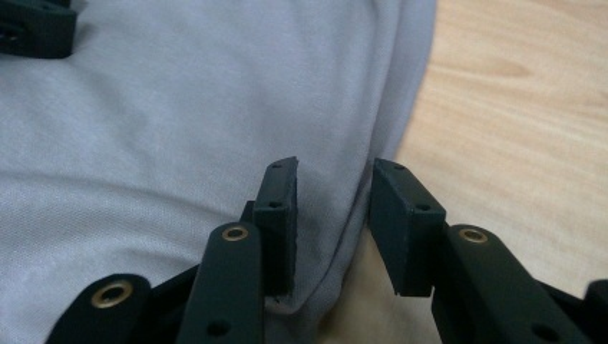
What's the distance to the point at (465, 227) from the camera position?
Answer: 7.2 cm from the camera.
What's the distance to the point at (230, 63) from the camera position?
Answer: 13.3 cm from the camera.
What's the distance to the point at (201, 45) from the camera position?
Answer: 14.1 cm from the camera.
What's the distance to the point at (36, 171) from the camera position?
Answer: 9.9 cm from the camera.
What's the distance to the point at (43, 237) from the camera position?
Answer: 8.9 cm from the camera.
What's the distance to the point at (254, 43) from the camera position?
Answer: 13.9 cm from the camera.
